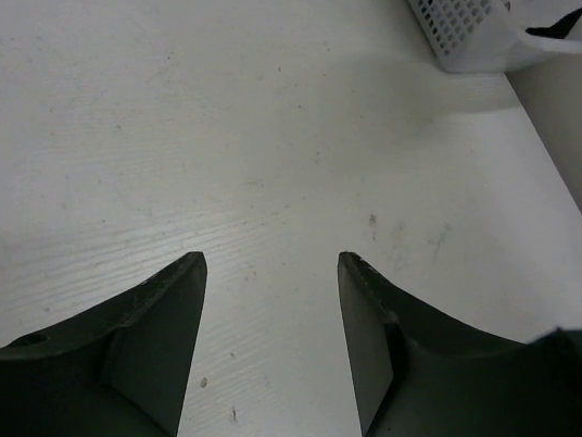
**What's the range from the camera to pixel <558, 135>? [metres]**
0.627 metres

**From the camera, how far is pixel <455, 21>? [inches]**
19.1 inches

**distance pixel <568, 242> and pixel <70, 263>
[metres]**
0.567 metres

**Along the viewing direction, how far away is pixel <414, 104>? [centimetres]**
47.1 centimetres

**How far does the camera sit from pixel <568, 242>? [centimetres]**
54.1 centimetres

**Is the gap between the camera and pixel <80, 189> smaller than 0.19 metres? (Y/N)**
N

